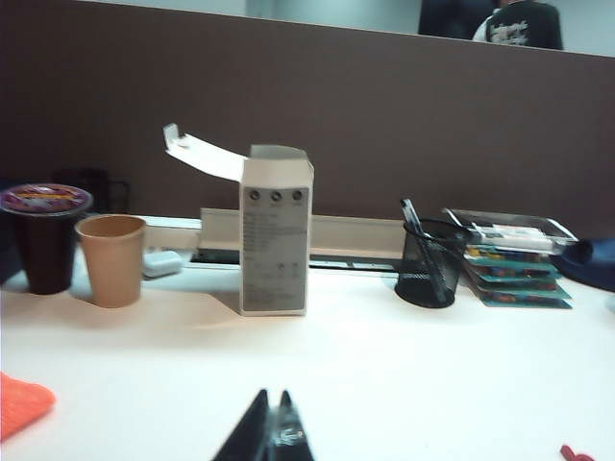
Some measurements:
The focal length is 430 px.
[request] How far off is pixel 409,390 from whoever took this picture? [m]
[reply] 0.419m.
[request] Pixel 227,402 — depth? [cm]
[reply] 38.2cm.
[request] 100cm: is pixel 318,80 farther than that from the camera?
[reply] No.
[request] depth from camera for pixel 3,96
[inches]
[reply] 25.8in.
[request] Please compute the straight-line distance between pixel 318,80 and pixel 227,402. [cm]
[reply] 48.3cm.
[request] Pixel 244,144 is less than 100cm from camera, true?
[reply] Yes.
